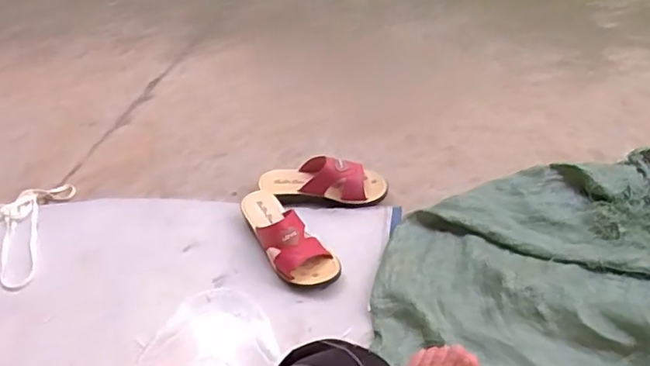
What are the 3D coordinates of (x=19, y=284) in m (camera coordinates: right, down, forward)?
(-0.515, 0.172, 0.973)

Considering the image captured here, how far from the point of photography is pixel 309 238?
3.037 ft

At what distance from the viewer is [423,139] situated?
3.727 ft

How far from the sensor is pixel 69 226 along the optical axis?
1.048 m

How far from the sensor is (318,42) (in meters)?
1.475

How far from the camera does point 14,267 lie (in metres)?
0.993

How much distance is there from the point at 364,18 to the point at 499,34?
35.0 centimetres

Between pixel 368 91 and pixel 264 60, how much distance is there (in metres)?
0.318

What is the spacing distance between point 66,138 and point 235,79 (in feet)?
1.318

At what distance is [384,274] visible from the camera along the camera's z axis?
0.896 meters

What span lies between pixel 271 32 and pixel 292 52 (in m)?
0.118

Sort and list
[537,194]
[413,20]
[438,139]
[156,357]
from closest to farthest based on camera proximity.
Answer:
[156,357] < [537,194] < [438,139] < [413,20]

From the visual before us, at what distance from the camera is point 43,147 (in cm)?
123.3

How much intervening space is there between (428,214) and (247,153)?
1.314 ft

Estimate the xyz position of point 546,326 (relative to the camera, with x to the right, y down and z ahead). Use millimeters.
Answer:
(316, 205, 822)

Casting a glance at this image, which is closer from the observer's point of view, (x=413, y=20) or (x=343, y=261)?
(x=343, y=261)

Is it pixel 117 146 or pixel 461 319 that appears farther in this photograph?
pixel 117 146

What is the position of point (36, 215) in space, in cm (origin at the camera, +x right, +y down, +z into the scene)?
(-54.2, 6.2, 108.4)

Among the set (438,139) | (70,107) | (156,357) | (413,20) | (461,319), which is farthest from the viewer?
(413,20)

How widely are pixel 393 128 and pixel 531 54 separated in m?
0.401

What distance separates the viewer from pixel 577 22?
4.533ft

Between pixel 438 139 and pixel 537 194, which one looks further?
pixel 438 139

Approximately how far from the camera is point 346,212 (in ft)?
3.317
